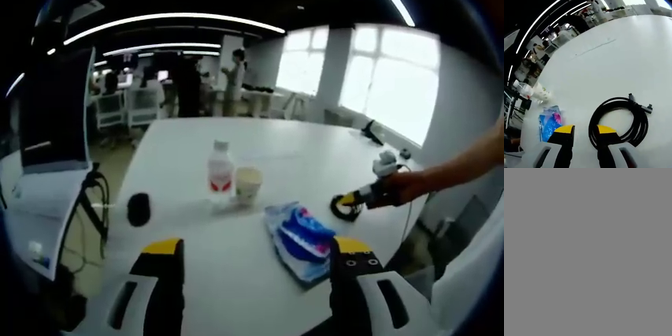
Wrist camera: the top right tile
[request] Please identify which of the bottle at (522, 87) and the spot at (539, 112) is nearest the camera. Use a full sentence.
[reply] In the depth comparison of the bottle at (522, 87) and the spot at (539, 112), the closer one is the bottle at (522, 87).
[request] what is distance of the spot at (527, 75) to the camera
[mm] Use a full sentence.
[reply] The camera is separated from the spot at (527, 75) by 3210 mm.
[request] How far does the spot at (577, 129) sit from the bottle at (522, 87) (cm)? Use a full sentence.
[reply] In the real scene, the bottle at (522, 87) and the spot at (577, 129) are separated by 30.2 cm, point to point.
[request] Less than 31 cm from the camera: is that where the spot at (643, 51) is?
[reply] yes
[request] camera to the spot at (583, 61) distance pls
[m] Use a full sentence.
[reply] Along the camera's viewing axis, the spot at (583, 61) is 0.325 m out.
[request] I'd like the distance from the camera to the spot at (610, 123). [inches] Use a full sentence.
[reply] Relative to the camera, the spot at (610, 123) sits at a depth of 5.2 in.
